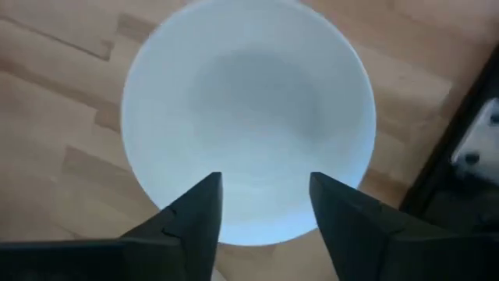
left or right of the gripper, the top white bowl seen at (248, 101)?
Left, that's it.
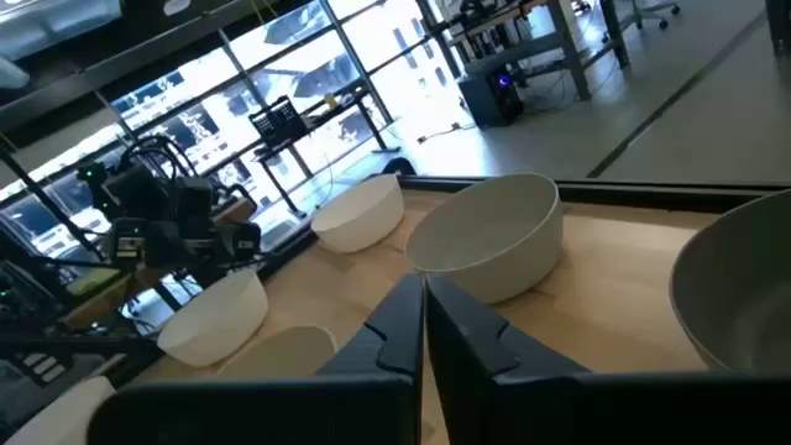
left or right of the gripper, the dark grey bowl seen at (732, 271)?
Right, that's it.
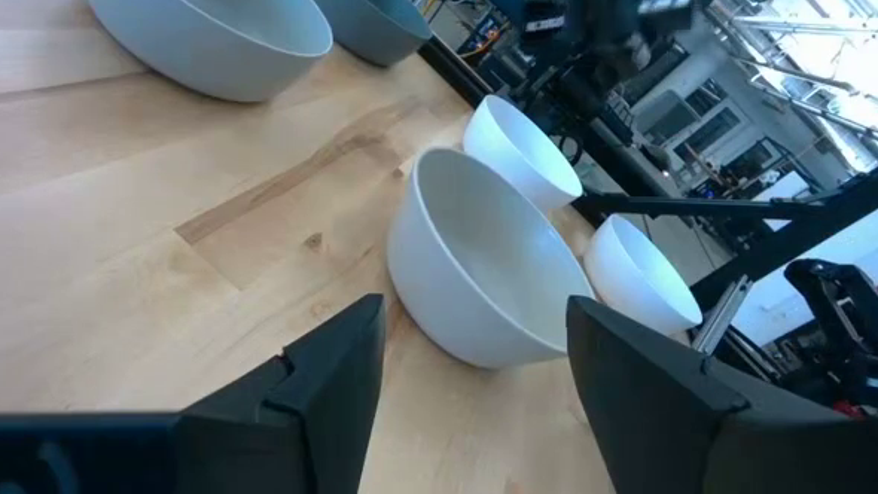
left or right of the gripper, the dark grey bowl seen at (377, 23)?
Left, that's it.
